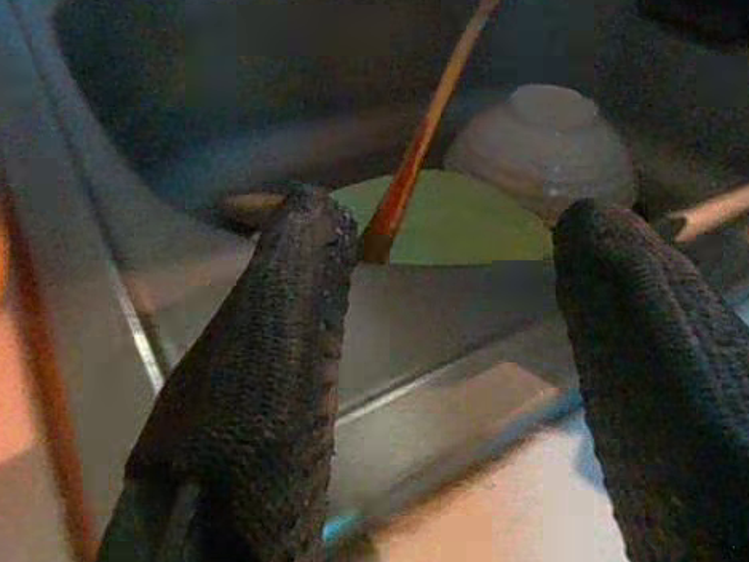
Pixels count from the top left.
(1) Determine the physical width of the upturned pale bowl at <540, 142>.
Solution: About 13.5 centimeters.
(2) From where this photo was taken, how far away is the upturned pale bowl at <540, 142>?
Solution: About 47.6 centimeters.
